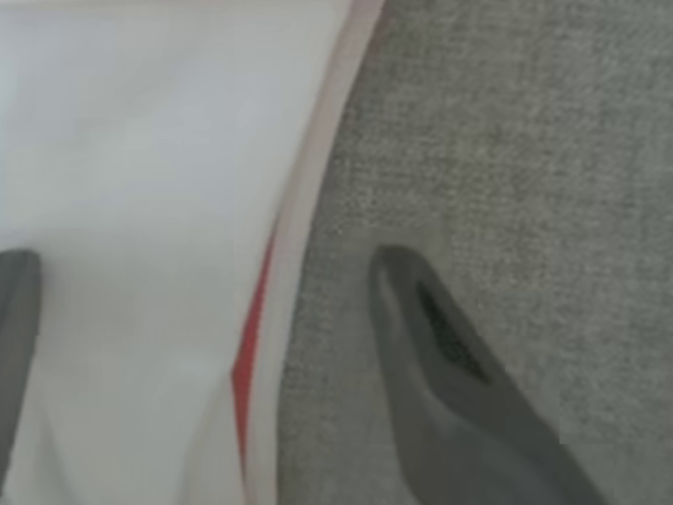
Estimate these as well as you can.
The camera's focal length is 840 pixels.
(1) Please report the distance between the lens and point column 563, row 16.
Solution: Maybe 10.2 centimeters.
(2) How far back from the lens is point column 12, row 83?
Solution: 9.3 centimeters.
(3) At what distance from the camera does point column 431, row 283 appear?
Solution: Somewhere near 9.9 centimeters.
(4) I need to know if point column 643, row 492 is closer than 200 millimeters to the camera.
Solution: Yep
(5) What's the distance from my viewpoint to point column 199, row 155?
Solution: I'd say 9.6 centimeters.
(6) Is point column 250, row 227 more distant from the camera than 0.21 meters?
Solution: Nope
